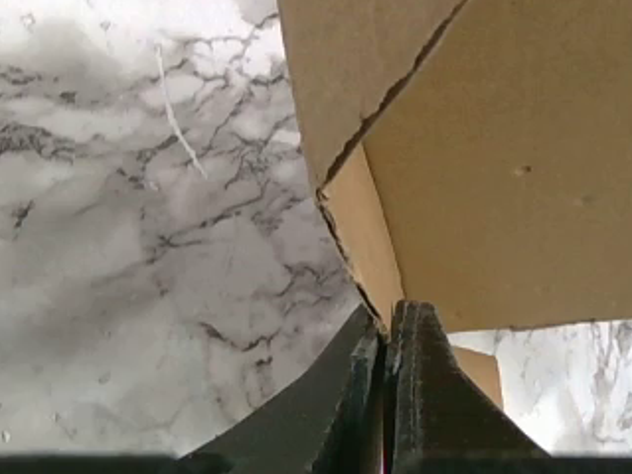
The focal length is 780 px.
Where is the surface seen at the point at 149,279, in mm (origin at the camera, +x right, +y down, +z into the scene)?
(-46, 12, 228)

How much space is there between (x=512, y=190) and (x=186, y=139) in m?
0.11

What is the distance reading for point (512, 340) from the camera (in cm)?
35.5

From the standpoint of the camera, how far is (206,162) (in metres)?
0.25

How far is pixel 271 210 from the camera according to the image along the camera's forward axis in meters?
0.27

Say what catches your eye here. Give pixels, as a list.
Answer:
- sheet (623, 76)

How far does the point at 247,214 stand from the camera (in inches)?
10.16

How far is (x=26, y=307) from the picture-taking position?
0.665 ft

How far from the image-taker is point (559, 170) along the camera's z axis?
6.63 inches

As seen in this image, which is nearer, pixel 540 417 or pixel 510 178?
pixel 510 178

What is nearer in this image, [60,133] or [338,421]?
[338,421]

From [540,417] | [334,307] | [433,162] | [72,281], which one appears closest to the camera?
[433,162]

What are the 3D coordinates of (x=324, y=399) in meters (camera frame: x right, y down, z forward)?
(0.001, 0.020, 0.095)

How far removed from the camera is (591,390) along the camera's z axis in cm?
39.9

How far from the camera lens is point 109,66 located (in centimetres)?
23.2

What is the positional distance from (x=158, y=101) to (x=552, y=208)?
0.12 meters

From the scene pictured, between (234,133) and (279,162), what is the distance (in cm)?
2.0
